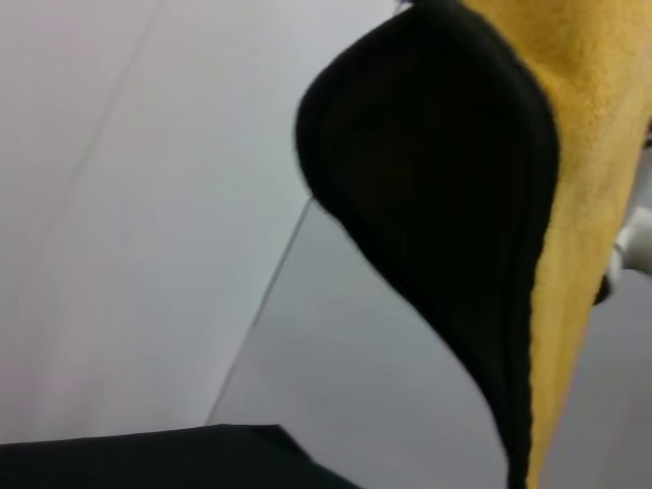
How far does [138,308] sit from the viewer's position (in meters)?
0.683

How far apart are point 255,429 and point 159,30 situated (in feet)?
1.700

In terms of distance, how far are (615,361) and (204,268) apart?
0.758 meters

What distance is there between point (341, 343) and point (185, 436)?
0.246m

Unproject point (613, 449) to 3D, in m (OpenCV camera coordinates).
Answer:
(0.503, 0.346, 1.071)

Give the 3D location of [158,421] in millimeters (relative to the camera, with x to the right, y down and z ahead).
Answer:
(-201, 217, 779)

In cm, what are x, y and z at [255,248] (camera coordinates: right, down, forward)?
(-8.6, 0.0, 83.2)

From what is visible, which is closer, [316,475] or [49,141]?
[49,141]

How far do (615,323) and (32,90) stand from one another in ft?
3.284

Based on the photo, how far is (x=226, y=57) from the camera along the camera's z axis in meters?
0.660

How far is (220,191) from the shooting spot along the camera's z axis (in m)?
0.729

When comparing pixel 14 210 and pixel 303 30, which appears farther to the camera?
pixel 303 30

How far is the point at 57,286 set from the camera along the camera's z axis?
1.914 ft

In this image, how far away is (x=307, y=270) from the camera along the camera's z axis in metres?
0.879

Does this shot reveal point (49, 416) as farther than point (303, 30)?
No

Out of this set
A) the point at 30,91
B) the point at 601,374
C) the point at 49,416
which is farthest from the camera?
the point at 601,374

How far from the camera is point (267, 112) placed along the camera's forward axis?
2.456 ft

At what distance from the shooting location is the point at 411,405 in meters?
0.802

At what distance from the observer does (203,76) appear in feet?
2.107

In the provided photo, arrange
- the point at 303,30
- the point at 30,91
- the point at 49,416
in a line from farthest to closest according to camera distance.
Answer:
the point at 303,30 → the point at 49,416 → the point at 30,91

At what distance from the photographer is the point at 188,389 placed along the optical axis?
2.676 ft

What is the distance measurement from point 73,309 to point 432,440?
458mm

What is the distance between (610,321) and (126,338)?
84.4cm
